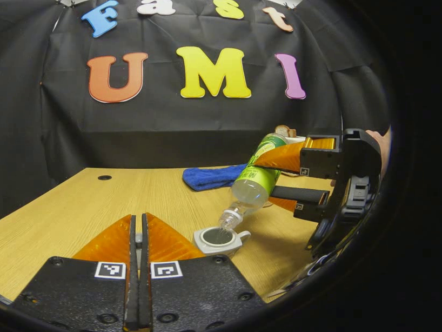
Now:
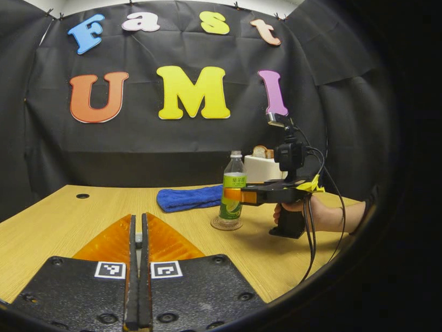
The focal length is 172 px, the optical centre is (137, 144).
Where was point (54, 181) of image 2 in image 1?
[73, 164]
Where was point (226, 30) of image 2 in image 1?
[240, 15]
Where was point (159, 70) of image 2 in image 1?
[178, 50]
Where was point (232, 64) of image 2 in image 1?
[249, 47]
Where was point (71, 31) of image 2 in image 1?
[85, 16]
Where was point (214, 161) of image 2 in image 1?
[238, 139]
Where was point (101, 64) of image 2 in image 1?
[118, 45]
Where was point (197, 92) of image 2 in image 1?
[218, 71]
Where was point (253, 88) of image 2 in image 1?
[271, 70]
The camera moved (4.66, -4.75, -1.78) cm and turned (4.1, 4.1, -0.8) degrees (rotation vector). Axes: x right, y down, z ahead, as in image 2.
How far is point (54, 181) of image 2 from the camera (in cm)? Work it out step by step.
Match in image 1: (73, 164)
Lens distortion: too large to triangulate
Estimated depth: about 80.1 cm
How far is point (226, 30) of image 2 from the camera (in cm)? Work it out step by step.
Match in image 1: (240, 15)
Lens distortion: too large to triangulate
Estimated depth: about 70.4 cm
